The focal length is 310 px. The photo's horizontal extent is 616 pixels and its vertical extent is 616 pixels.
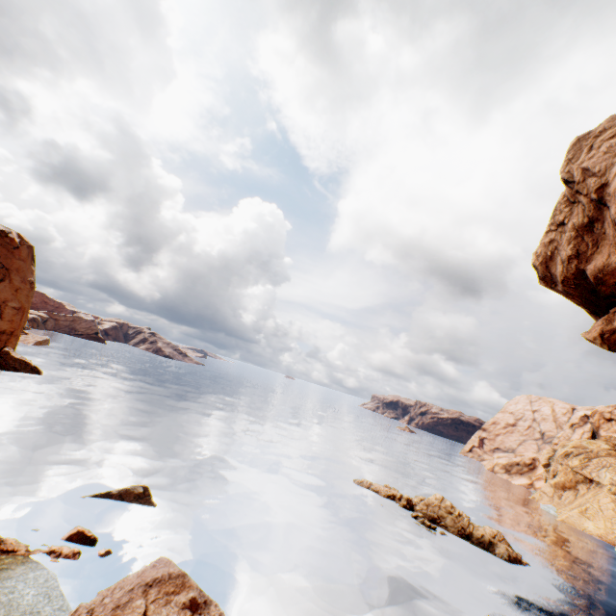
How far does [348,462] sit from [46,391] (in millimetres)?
41707

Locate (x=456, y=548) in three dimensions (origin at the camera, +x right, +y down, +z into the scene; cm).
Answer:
(1349, 2178, 2794)

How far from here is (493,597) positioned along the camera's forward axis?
2150 centimetres

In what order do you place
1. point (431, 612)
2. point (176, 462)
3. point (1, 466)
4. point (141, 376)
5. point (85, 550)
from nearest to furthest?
point (85, 550)
point (431, 612)
point (1, 466)
point (176, 462)
point (141, 376)

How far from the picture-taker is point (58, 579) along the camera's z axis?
503 inches

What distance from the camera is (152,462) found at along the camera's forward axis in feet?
87.4

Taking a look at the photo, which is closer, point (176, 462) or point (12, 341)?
point (176, 462)

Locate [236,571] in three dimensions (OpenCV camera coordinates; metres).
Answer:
(-3.82, 14.01, 16.39)

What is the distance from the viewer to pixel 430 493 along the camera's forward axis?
1732 inches

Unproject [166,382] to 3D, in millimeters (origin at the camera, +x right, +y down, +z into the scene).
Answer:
(-32562, 17226, 71125)

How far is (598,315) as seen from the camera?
2119cm

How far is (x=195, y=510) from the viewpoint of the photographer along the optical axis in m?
21.1

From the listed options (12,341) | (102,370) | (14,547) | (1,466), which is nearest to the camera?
(14,547)

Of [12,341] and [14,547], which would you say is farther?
[12,341]

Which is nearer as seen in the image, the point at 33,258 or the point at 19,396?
the point at 19,396

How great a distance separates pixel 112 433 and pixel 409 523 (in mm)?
30640

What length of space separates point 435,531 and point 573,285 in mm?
25922

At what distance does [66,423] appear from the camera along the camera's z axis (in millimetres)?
29625

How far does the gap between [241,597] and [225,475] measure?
14.5m

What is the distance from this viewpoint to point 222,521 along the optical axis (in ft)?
68.4

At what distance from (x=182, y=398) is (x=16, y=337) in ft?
91.9

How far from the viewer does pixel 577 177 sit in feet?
66.6

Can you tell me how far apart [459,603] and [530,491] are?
73186mm
